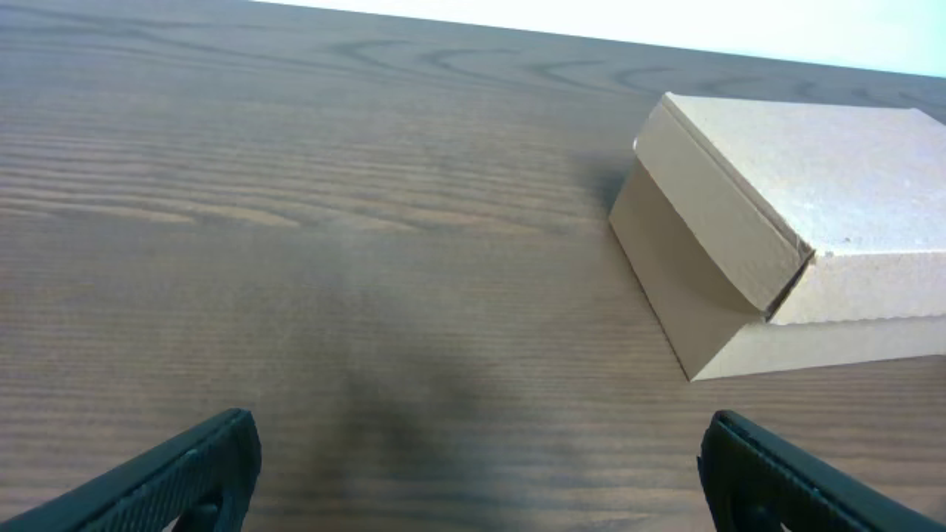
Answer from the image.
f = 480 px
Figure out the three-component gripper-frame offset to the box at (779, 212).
Right by 12.9 cm, up by 0.4 cm, forward by 12.2 cm
